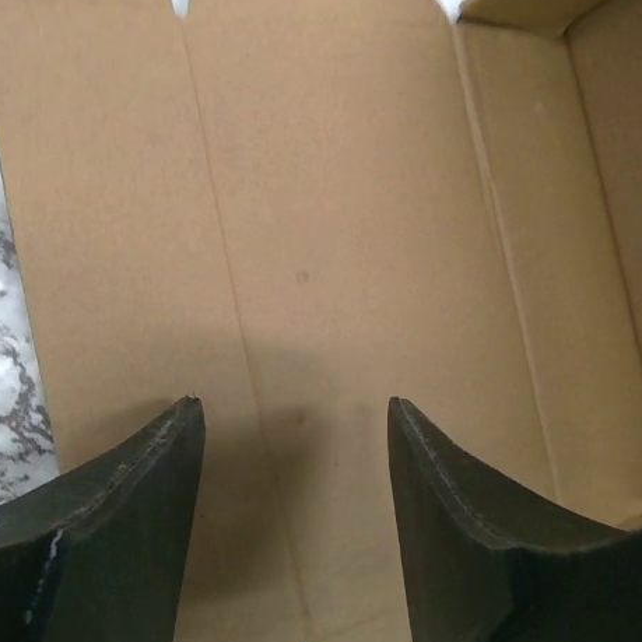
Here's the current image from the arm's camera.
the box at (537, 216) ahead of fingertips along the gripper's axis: 8.1 cm.
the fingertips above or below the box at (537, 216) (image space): Below.
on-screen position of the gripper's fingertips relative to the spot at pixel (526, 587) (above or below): Above.
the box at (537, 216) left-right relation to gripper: Right.
